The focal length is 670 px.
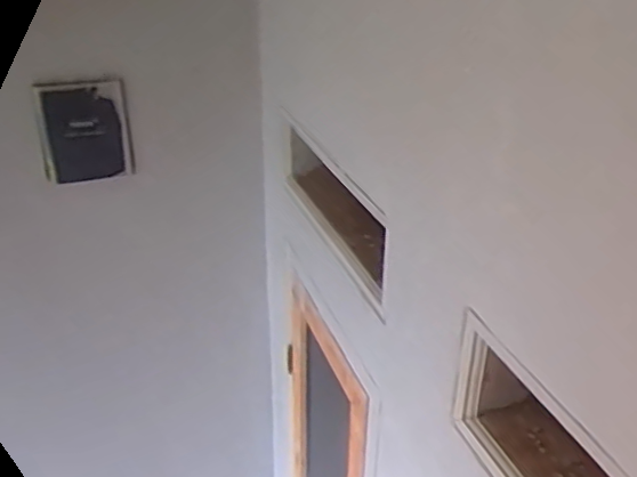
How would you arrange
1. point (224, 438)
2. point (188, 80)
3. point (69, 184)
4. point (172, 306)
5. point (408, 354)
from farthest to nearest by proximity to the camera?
point (224, 438) > point (172, 306) > point (69, 184) > point (188, 80) > point (408, 354)

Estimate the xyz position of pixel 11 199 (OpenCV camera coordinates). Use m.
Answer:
(-0.595, -0.076, 1.293)

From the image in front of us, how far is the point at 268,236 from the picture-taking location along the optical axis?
4.908ft

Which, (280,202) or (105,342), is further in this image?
(105,342)

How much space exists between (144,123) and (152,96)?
0.206 feet

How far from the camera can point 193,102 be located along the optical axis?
3.900 feet

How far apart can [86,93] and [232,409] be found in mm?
1012

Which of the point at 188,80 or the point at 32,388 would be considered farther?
the point at 32,388

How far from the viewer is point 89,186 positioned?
50.98 inches

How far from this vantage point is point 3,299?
1519 millimetres

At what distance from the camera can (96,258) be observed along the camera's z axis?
1.478 m

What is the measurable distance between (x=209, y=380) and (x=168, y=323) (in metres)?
0.232

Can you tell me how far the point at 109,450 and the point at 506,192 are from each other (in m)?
1.520

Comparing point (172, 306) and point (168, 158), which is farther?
point (172, 306)

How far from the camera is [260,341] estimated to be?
172.7 cm

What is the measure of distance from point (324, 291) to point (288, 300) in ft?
0.459

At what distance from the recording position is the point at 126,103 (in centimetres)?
117.4

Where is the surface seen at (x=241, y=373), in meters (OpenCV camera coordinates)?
(-0.206, 0.362, 1.783)

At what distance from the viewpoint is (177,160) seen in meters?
1.296

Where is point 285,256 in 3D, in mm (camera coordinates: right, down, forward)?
(-72, 39, 1466)

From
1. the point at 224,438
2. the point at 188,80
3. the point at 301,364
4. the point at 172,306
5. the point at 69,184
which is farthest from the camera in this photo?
the point at 224,438

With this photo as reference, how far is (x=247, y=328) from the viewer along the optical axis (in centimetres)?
169.8

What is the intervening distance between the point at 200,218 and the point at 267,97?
0.336m
